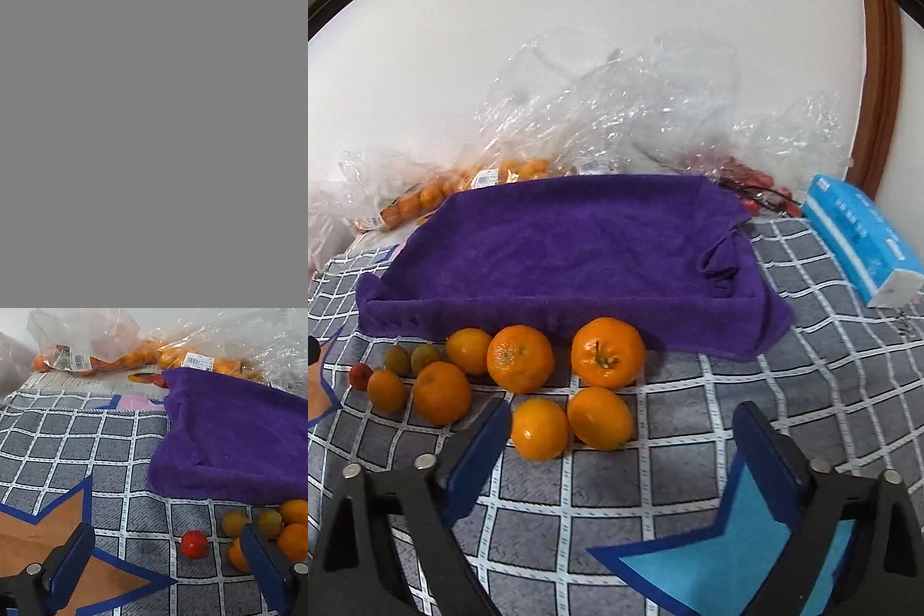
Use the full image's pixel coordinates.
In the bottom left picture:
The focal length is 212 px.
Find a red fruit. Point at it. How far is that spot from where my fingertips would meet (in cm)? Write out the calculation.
Where the fingertips would meet: at (167, 524), depth ≈ 13.1 cm
Red fruit: at (194, 543), depth ≈ 15.9 cm
Ahead = object depth − fingertip depth = 15.9 − 13.1 = 2.8 cm
Right of the fingertips ≈ 2.1 cm
Down from the fingertips ≈ 2.4 cm
Total distance = √(ahead² + right² + down²) = √(2.8² + 2.1² + 2.4²) = 4.2 cm
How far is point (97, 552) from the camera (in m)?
0.156
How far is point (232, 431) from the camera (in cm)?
27.3
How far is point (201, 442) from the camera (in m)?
0.241
